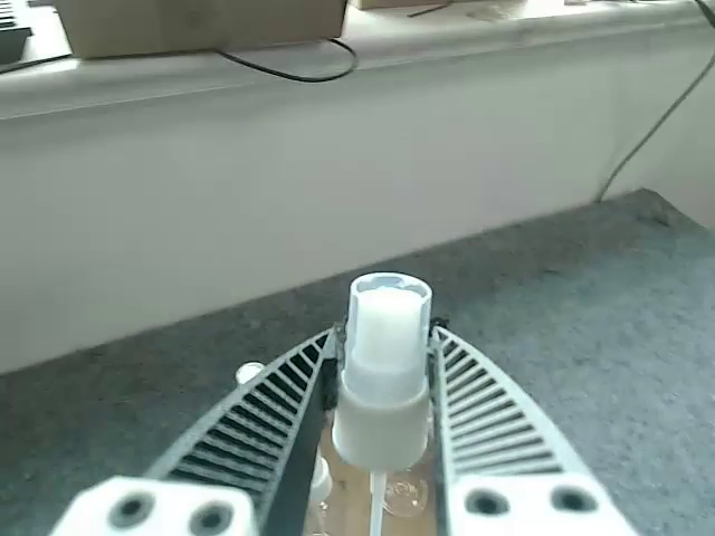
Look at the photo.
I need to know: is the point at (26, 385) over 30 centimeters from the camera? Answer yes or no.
yes
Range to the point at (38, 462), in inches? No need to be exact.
16 inches
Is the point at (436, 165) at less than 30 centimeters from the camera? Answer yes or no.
no
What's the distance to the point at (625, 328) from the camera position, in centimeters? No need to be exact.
52 centimeters
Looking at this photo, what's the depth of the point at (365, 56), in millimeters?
406 millimeters
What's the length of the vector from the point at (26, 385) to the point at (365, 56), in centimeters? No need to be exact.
41 centimeters
